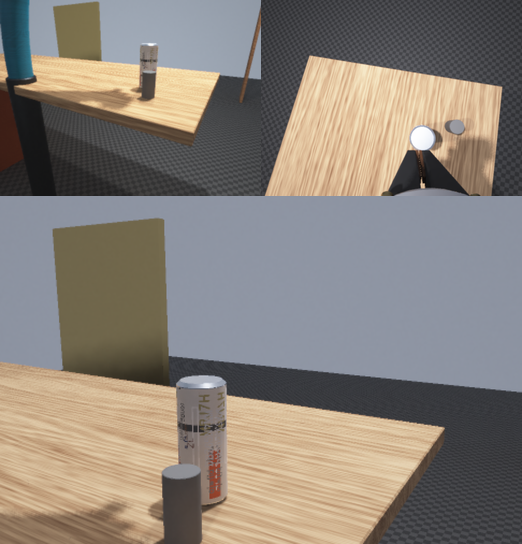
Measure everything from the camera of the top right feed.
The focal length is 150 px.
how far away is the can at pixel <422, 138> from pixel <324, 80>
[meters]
0.376 m
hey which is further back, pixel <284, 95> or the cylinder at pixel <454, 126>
pixel <284, 95>
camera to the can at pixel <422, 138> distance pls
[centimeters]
30.0 cm
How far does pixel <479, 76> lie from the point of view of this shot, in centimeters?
113.0 cm
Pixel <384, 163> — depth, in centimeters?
43.2 cm
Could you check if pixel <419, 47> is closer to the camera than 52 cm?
no
